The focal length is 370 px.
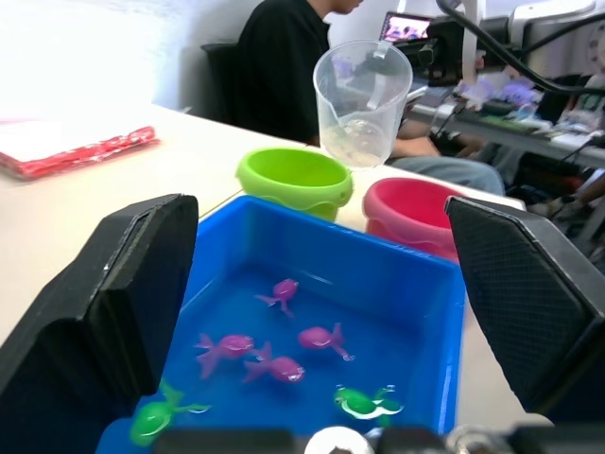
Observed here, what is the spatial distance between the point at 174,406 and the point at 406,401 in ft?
0.448

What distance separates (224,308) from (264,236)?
2.65 inches

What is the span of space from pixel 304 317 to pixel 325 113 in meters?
0.215

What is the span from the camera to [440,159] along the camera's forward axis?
835 mm

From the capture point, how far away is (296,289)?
31.1 cm

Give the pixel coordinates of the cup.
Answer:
(362,100)

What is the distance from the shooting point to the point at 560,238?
0.067m

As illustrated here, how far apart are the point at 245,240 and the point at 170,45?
758 mm

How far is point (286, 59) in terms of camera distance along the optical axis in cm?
93.2

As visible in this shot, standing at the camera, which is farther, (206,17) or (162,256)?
(206,17)

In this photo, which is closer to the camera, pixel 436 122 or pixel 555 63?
pixel 555 63

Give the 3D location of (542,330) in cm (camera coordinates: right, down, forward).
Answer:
(4.2, 1.8, 6.3)

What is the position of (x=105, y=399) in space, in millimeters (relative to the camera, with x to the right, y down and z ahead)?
(-33, 30, 63)

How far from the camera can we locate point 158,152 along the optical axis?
58.9 cm

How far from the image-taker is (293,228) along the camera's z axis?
30.1cm

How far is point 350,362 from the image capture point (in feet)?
0.822

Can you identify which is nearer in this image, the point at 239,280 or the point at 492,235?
the point at 492,235

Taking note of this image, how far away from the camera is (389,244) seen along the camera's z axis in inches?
10.86

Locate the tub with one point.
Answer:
(417,283)
